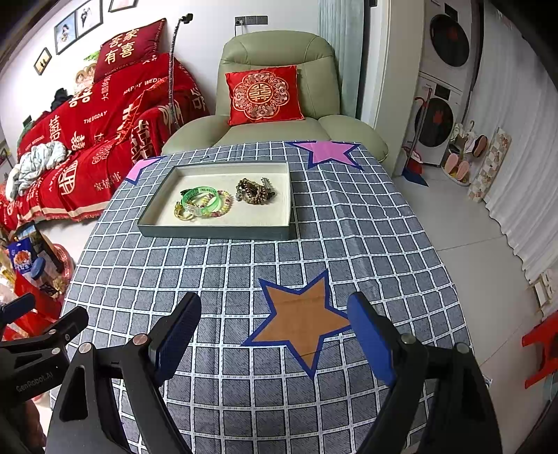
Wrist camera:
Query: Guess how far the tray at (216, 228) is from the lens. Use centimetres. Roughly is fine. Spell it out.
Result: thirty-five centimetres
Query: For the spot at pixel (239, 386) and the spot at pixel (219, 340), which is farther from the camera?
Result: the spot at pixel (219, 340)
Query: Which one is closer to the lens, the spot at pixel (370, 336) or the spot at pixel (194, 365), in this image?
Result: the spot at pixel (370, 336)
